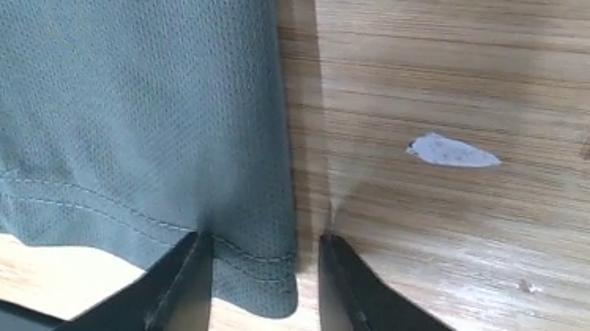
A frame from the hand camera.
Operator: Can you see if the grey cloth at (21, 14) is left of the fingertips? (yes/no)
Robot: Yes
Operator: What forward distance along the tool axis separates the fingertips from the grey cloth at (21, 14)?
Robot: The grey cloth at (21, 14) is 37 mm ahead.
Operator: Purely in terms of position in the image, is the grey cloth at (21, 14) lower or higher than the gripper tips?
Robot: The grey cloth at (21, 14) is higher in the image.
